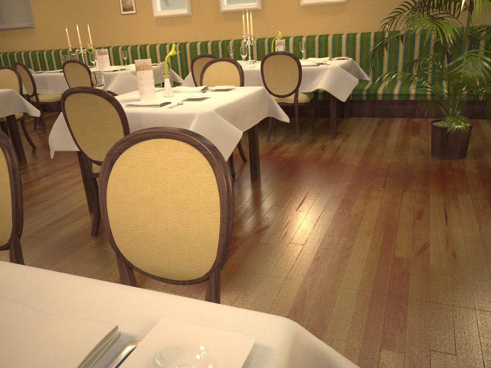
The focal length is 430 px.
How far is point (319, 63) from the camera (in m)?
4.78
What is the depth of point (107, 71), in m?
5.65
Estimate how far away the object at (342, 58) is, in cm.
519.6
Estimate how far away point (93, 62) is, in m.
5.76
